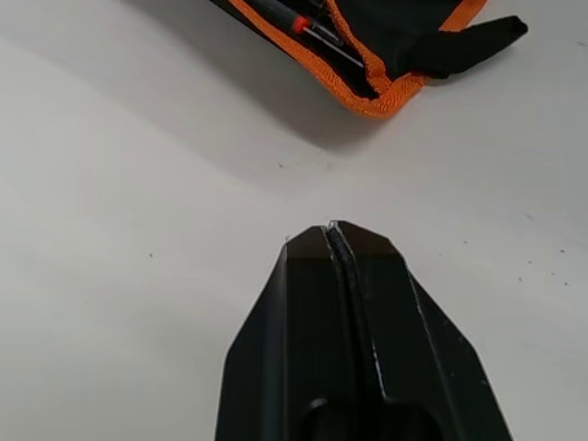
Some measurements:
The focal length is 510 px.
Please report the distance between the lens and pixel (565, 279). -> 0.17 m
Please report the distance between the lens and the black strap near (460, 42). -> 0.21 m
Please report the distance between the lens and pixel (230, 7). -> 0.20 m
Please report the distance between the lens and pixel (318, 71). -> 0.18 m
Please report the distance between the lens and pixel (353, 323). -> 0.07 m
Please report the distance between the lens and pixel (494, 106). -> 0.21 m
